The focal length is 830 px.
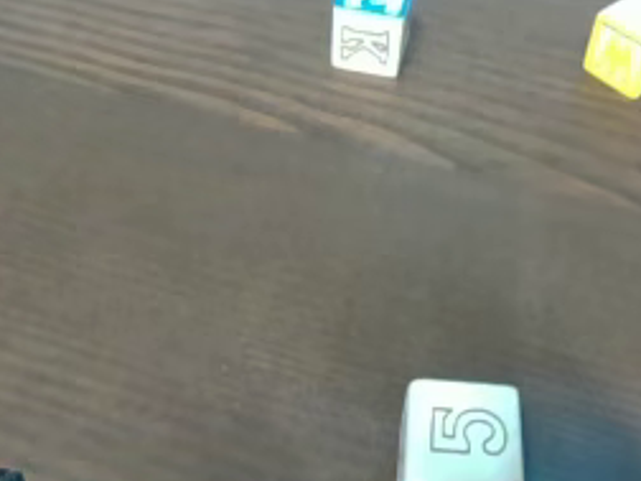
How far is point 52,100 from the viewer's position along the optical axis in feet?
1.096

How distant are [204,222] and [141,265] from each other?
0.027m

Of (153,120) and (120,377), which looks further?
(153,120)

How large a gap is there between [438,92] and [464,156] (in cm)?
3.8

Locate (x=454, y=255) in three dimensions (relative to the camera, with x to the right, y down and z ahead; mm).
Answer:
(47, 5, 285)

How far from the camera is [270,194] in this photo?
0.993ft

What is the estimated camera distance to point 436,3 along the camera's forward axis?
38.5cm

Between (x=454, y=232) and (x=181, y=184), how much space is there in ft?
0.326

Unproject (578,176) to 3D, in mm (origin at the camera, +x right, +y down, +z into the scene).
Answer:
(101, -25, 312)

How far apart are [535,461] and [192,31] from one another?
0.769ft

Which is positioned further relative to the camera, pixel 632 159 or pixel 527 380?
pixel 632 159

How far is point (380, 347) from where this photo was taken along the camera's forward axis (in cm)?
26.0

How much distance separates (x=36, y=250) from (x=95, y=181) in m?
0.035

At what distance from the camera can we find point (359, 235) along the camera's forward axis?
290 millimetres

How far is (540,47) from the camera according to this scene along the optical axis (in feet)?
1.202

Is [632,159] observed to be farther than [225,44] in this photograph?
No

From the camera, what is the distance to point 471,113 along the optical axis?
1.097 feet

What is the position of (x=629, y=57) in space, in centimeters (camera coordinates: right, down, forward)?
(13.0, -7.7, 33.3)

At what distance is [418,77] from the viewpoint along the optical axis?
348 millimetres

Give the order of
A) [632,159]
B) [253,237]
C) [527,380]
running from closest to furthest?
[527,380] < [253,237] < [632,159]

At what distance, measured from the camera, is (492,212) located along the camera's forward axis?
0.299 metres

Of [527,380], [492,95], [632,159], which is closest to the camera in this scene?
[527,380]

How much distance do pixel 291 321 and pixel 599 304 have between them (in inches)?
4.07
